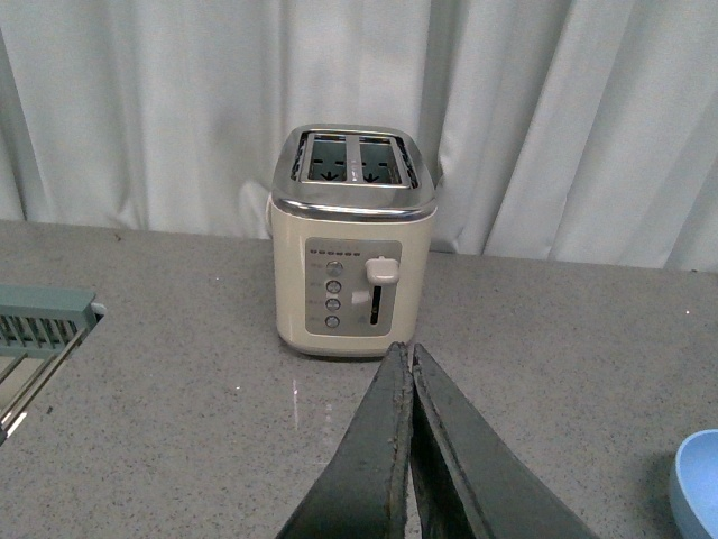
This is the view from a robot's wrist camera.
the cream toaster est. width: 14.2 cm
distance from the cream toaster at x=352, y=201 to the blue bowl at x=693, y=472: 36.2 cm
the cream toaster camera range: 38.3 cm
